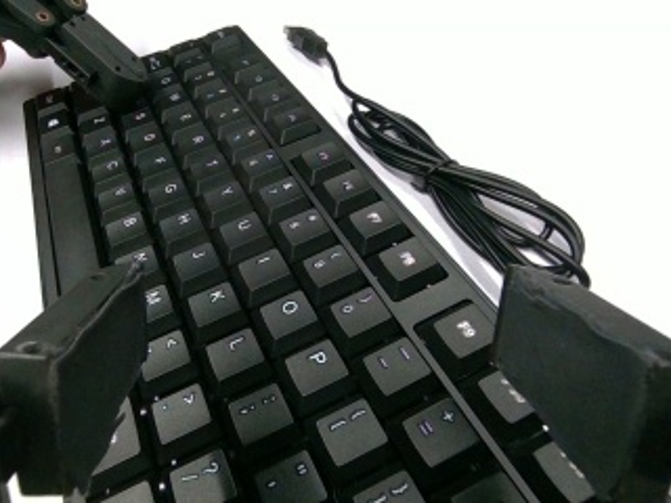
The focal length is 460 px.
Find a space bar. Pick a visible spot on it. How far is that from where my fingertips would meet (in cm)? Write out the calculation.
Where the fingertips would meet: at (310, 278), depth ≈ 11.2 cm
Space bar: at (76, 254), depth ≈ 16.7 cm
Forward = object depth − fingertip depth = 16.7 − 11.2 = 5.5 cm
Right of the fingertips ≈ -8.1 cm
Down from the fingertips ≈ -0.5 cm
Straight-line distance = √(forward² + right² + down²) = √(5.5² + (-8.1)² + (-0.5)²) = 9.8 cm
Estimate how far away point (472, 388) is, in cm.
11.6
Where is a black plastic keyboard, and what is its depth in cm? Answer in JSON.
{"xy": [321, 392], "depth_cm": 12.1}
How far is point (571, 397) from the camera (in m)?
0.07
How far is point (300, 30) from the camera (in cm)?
27.2
